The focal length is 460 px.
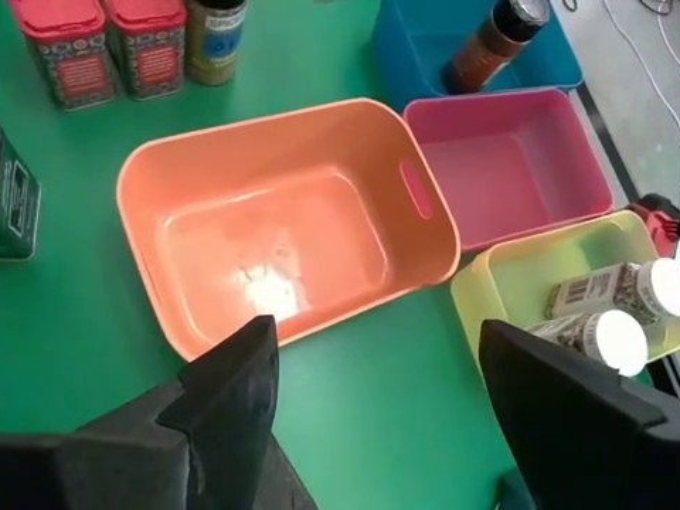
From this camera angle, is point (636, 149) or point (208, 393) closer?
point (208, 393)

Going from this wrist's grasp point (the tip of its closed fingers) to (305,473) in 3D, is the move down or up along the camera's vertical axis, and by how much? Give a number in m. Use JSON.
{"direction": "down", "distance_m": 0.137}

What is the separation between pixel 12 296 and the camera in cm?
30.2

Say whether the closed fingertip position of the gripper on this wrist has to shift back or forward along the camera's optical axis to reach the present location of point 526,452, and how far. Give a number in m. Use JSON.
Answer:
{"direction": "back", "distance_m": 0.025}

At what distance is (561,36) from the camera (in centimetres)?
45.8

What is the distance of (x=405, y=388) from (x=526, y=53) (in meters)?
0.38

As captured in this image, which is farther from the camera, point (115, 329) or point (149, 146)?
point (115, 329)

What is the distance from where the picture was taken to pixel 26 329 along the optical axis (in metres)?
0.30

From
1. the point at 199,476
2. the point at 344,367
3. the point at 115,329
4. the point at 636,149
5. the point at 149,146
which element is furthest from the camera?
the point at 636,149

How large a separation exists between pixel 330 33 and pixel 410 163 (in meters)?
0.19

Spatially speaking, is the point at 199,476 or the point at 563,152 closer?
the point at 199,476

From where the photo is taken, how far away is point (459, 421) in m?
0.37

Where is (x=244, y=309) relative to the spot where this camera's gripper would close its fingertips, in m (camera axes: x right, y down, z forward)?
(-0.082, 0.022, 0.235)

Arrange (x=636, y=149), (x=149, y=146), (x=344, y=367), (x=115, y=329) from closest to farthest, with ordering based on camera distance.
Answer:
(x=149, y=146), (x=115, y=329), (x=344, y=367), (x=636, y=149)

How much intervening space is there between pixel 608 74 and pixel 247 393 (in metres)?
2.44

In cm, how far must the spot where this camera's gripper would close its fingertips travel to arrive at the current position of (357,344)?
26.1

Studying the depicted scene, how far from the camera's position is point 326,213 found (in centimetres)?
38.6

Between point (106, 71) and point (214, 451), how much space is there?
1.106 ft

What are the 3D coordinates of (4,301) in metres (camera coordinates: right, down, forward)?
(-0.221, 0.030, 0.299)

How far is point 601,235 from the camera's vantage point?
0.45 metres

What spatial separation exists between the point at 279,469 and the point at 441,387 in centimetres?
17.0

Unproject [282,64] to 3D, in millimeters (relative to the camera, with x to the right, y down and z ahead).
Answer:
(-53, -174, 420)

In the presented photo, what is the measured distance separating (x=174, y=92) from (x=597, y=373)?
1.252ft

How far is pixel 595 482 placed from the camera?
65 mm

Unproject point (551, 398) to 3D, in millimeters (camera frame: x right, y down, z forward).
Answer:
(35, 24, 75)

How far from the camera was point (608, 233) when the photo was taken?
0.44 metres

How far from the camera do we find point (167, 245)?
0.34m
